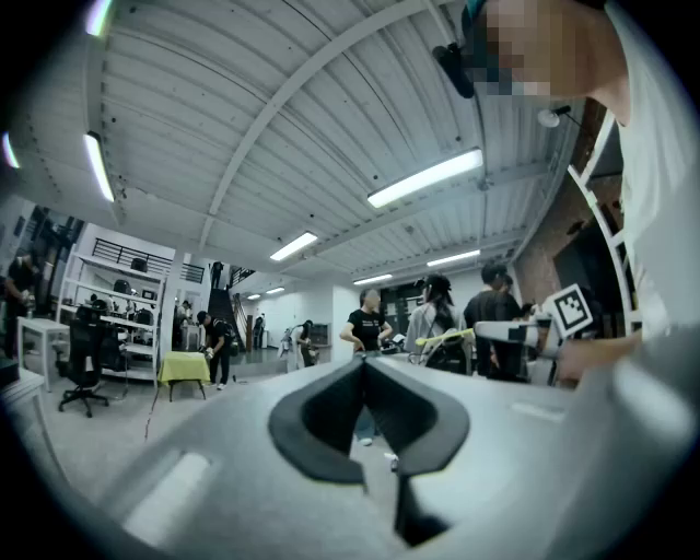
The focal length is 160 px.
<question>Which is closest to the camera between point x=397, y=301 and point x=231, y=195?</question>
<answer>Point x=231, y=195.</answer>
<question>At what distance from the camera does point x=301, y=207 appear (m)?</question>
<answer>2.24 m.</answer>
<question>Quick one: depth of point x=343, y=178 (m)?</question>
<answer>1.81 m.</answer>
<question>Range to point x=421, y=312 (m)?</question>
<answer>1.02 m.</answer>
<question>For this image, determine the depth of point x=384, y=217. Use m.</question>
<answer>2.48 m.</answer>
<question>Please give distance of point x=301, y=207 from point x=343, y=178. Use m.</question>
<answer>0.80 m.</answer>
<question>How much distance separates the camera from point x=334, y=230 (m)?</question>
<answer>2.89 m.</answer>
